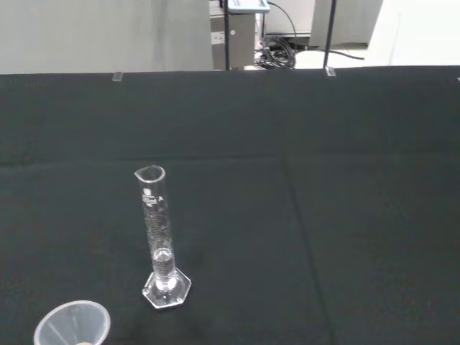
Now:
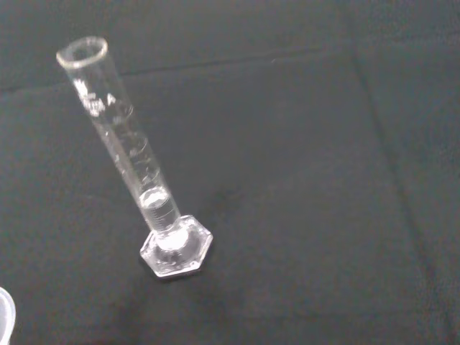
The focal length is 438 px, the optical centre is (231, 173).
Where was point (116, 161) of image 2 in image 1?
[149, 231]
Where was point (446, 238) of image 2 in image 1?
[333, 287]
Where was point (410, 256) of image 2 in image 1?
[312, 297]
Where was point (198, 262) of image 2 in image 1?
[182, 299]
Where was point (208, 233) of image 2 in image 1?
[189, 280]
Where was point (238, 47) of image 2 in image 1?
[202, 147]
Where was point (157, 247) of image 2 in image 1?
[154, 288]
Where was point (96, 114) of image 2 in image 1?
[150, 205]
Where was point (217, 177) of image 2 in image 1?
[192, 242]
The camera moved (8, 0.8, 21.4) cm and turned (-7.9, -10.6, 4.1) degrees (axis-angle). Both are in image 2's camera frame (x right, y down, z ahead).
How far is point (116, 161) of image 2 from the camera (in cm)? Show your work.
Match in image 1: (149, 231)
Lens distortion: small
Corrected for the turn = (149, 231) rotated by (7.9, 10.6, -4.1) degrees = (233, 172)
Parallax in x = 233 - 116 = 117 px
Pixels from centre = 233 - 231 = 2 px
Depth = (focal length * move right - pixels from centre * move ahead) / parallax = (438 * 8 - 2 * 21.4) / 117 = (3504 - 42.8) / 117 = 3461.2 / 117 = 29.6 cm
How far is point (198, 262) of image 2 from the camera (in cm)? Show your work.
Match in image 1: (182, 299)
Lens distortion: small
Corrected for the turn = (182, 299) rotated by (7.9, 10.6, -4.1) degrees = (270, 236)
Parallax in x = 270 - 198 = 72 px
Pixels from centre = 270 - 231 = 39 px
Depth = (focal length * move right - pixels from centre * move ahead) / parallax = (438 * 8 - 39 * 21.4) / 72 = (3504 - 834.6) / 72 = 2669.4 / 72 = 37.1 cm
